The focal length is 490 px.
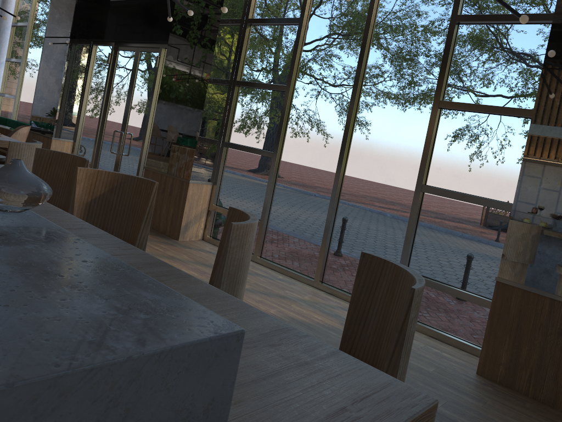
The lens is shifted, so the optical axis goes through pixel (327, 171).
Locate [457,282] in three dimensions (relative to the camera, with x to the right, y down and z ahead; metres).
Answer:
(1.18, 1.00, 4.41)

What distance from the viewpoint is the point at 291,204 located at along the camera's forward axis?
569 cm

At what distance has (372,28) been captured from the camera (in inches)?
205

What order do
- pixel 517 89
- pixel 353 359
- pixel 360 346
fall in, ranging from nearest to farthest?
pixel 353 359 < pixel 360 346 < pixel 517 89

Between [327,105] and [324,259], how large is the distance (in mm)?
1707

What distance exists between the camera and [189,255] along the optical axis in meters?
5.57

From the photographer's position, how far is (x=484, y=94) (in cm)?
442

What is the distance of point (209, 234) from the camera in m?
6.48

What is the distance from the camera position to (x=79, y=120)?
8.83 metres

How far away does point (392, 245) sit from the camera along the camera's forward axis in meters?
4.84

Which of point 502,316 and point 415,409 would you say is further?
point 502,316

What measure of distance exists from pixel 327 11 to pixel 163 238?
344cm

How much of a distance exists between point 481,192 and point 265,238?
2.69 metres

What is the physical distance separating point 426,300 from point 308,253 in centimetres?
149

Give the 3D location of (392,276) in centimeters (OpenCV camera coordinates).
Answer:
(24, 38, 177)

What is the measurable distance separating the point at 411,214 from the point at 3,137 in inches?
145

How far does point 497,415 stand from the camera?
319 cm

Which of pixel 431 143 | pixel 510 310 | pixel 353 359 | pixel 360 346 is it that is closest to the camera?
pixel 353 359

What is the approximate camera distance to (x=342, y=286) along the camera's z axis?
5.16m

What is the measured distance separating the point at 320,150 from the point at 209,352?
488cm

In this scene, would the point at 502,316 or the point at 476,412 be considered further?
the point at 502,316

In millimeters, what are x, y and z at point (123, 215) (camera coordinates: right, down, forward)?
(-1167, 250, 2793)
